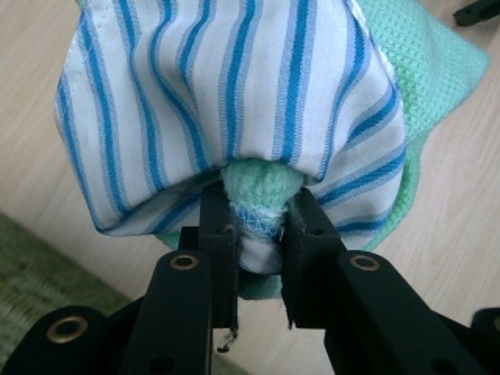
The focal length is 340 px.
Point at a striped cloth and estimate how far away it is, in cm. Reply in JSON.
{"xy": [205, 83], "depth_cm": 7.9}
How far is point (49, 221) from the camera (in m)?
0.281
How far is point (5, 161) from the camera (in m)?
0.292
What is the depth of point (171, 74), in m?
0.085
